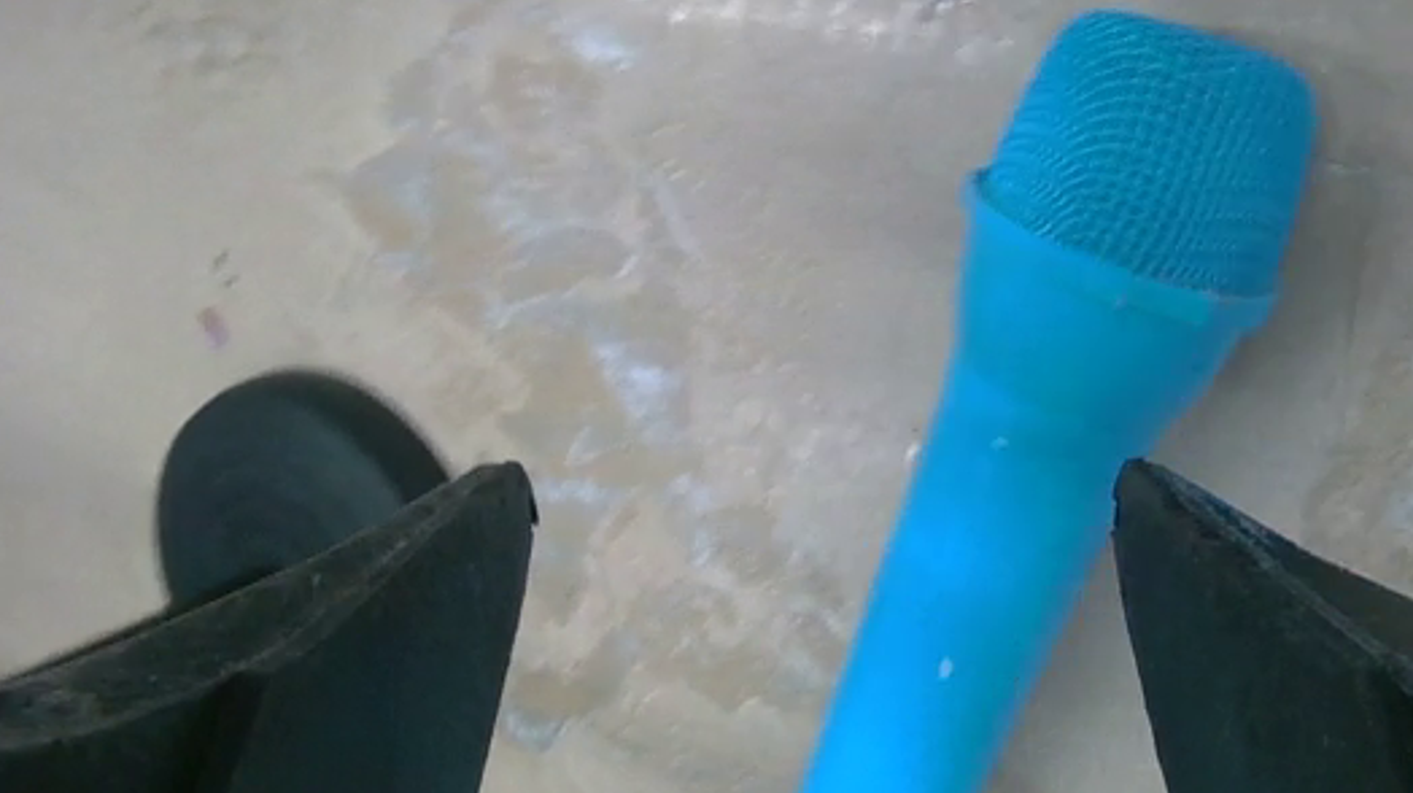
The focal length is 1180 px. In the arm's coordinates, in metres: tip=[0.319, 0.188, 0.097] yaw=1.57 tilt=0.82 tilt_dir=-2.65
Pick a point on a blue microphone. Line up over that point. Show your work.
Blue microphone: pixel (1133, 195)
Spot straight below the gripper: (942, 482)
Gap right in the picture: about 0.031 m
Gap up in the picture: about 0.045 m
Picture right, in the arm's axes = (cos(yaw), sin(yaw)) = (cos(1.57), sin(1.57)) = (0.001, 1.000)
Picture up, in the arm's axes = (-sin(yaw), cos(yaw)) = (-1.000, 0.001)
Move = gap right * picture right + gap up * picture up = 0.031 * (0.001, 1.000) + 0.045 * (-1.000, 0.001) = (-0.045, 0.031) m
Goal = tip + move = (0.319, 0.188) + (-0.045, 0.031) = (0.274, 0.219) m
Distance to move = sqrt((-0.045)^2 + 0.031^2) = 0.055 m
Lined up to begin with (within 0.02 m)? 0.055 >= 0.02, so no
